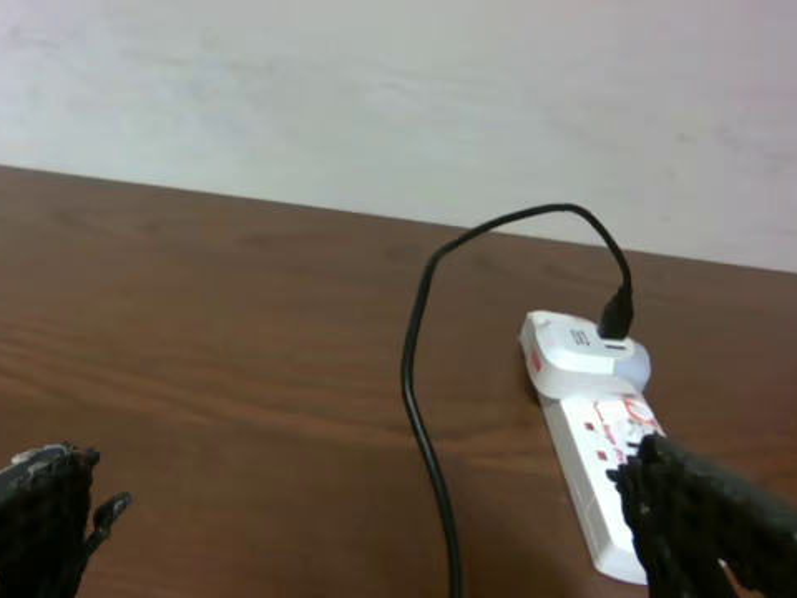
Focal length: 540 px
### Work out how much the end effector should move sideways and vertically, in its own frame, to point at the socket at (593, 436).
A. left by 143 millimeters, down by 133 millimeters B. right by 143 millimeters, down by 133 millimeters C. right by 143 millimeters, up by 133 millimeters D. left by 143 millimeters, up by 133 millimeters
B

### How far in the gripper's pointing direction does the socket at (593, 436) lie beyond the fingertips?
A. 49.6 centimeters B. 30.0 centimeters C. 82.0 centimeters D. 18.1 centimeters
D

